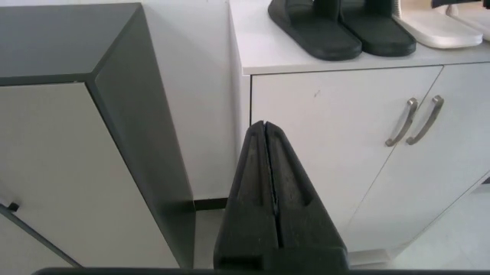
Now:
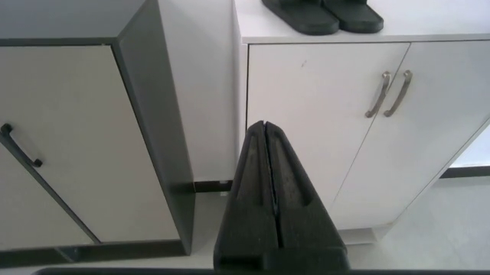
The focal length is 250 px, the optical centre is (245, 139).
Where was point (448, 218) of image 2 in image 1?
[464, 230]
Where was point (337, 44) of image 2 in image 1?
[358, 71]
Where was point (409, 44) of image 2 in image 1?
[442, 67]
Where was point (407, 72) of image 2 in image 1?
[437, 97]
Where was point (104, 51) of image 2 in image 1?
[78, 88]
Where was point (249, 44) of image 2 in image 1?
[252, 75]
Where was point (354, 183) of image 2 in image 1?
[369, 209]
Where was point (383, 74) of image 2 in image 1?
[409, 101]
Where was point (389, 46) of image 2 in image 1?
[419, 70]
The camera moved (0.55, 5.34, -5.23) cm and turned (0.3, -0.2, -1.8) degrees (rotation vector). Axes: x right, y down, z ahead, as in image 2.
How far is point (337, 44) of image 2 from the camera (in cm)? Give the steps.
In image 1: (358, 71)
Lens distortion: small
Corrected for the turn = (358, 71) rotated by (-0.3, 0.2, 1.8) degrees = (361, 76)
Disparity in y = 76 − 44 = 32 px
Pixels from centre = 76 − 139 = -63 px
Depth = (focal length × move down − pixels from centre × move ahead) ÷ disparity = (250 × 5.34 − (-63) × (-5.23)) ÷ 32 = (1335 − 329.49) ÷ 32 = 1005.51 ÷ 32 = 31.4 cm
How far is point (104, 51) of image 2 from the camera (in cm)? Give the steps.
In image 1: (78, 88)
Lens distortion: small
Corrected for the turn = (78, 88) rotated by (-0.3, 0.2, 1.8) degrees = (81, 84)
Disparity in y = 84 − 51 = 33 px
Pixels from centre = 84 − 139 = -55 px
Depth = (focal length × move down − pixels from centre × move ahead) ÷ disparity = (250 × 5.34 − (-55) × (-5.23)) ÷ 33 = (1335 − 287.65) ÷ 33 = 1047.35 ÷ 33 = 31.7 cm
